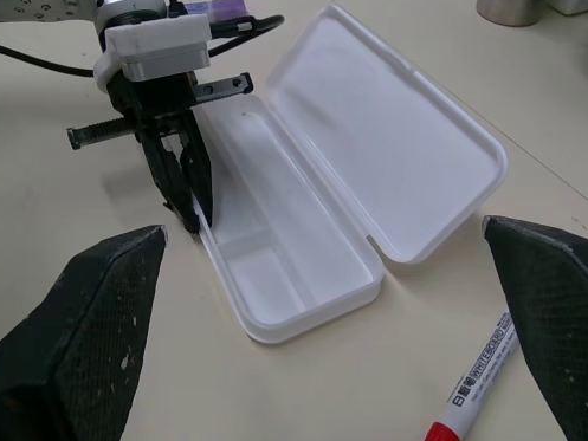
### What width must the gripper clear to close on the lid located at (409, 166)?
9.6 centimetres

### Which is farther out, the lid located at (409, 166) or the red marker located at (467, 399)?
the lid

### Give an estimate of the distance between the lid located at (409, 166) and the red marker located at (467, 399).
12.9 centimetres

